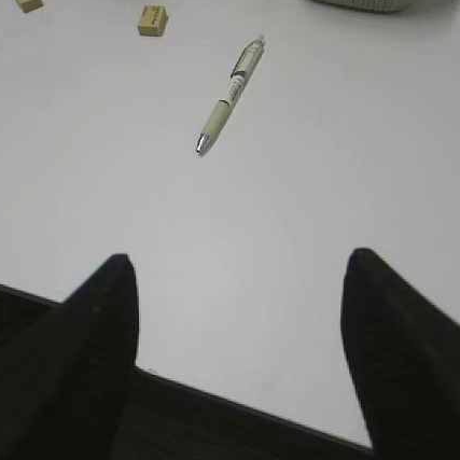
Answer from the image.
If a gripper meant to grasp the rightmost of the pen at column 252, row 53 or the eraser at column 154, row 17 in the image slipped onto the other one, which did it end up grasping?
The eraser.
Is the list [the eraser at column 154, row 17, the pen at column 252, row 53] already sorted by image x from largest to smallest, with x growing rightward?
No.
